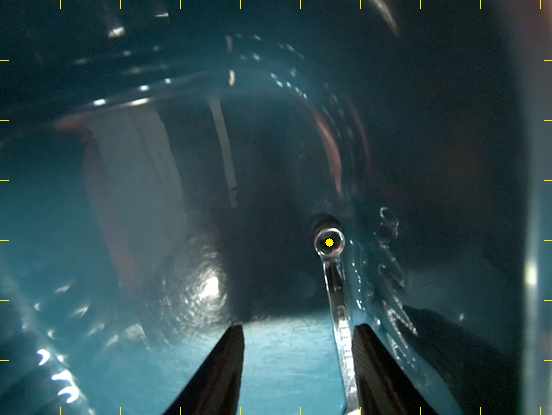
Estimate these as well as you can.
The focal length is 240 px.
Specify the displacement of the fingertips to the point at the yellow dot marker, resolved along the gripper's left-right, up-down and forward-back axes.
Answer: It's 1 inch to the right, 1 inch up and 1 inch forward.
